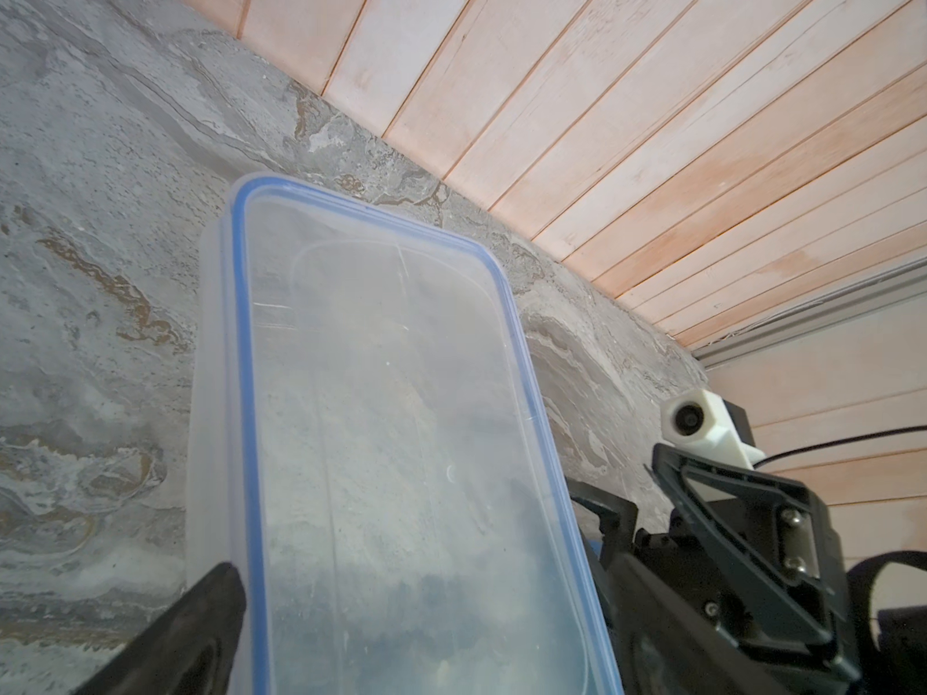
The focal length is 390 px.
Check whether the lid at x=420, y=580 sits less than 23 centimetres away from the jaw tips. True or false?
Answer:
True.
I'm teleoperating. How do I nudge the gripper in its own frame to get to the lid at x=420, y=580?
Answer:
Left by 0.4 centimetres, then down by 11.9 centimetres, then forward by 8.1 centimetres.
